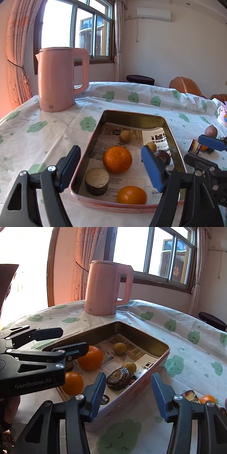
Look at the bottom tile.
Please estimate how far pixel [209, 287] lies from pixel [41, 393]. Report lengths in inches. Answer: 106 inches
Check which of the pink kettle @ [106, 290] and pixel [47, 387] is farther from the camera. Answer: The pink kettle @ [106, 290]
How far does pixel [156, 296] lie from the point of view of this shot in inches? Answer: 57 inches
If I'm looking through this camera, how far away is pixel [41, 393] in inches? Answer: 6 inches
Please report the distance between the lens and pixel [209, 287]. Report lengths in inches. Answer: 58 inches
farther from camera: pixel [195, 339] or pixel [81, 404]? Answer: Pixel [195, 339]
